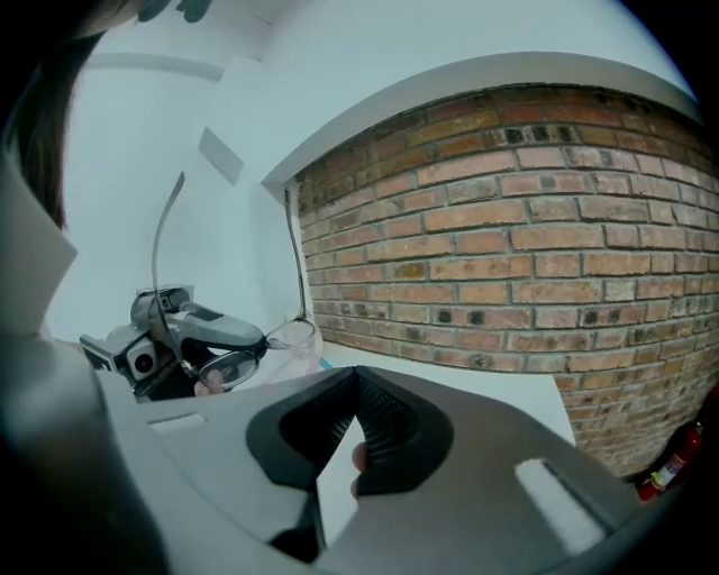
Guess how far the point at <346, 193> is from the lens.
0.512 metres
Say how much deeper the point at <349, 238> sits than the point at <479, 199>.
0.223 metres
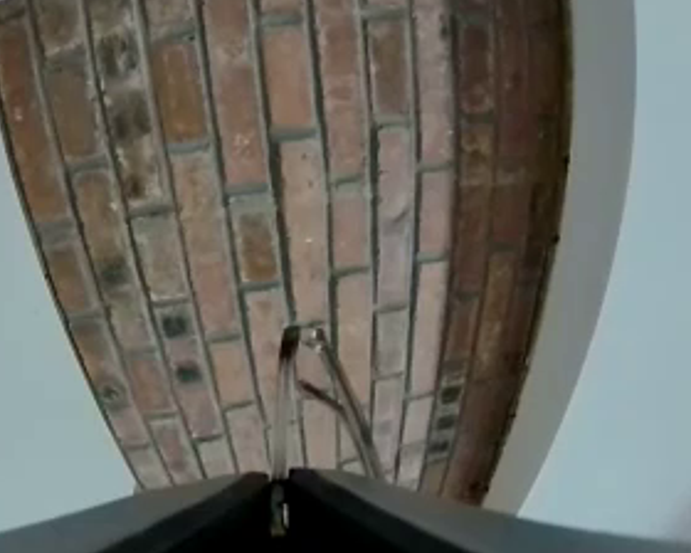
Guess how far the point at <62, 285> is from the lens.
0.389 metres
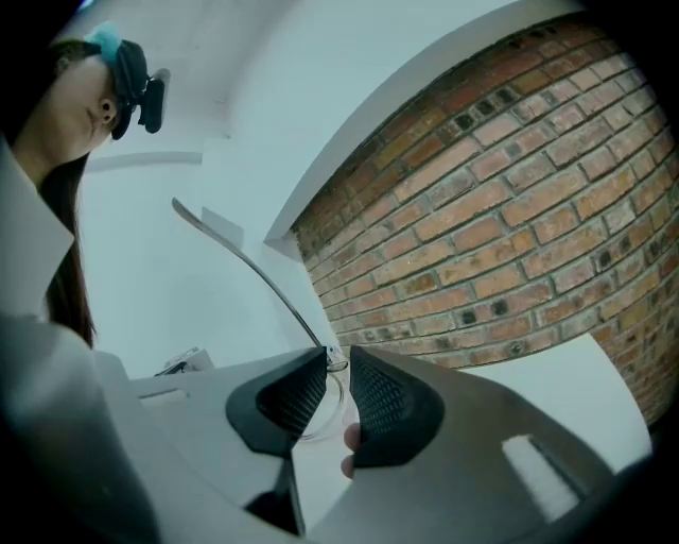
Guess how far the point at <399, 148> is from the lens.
0.360 metres
